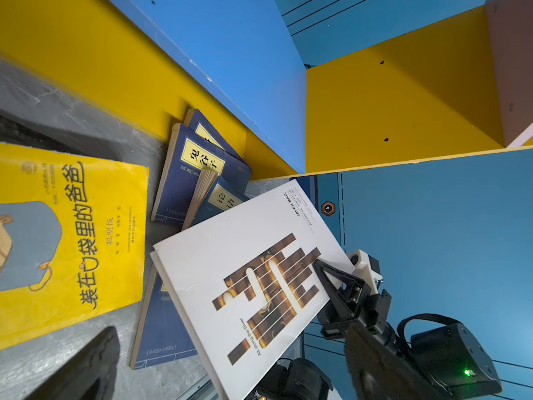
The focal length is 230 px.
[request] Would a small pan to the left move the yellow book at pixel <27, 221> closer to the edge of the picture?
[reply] no
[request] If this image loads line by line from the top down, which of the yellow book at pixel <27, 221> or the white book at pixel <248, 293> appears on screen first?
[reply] the yellow book
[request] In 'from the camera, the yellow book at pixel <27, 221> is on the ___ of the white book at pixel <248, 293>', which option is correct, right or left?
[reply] left
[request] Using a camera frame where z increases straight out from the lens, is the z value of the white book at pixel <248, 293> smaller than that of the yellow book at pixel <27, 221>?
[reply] no
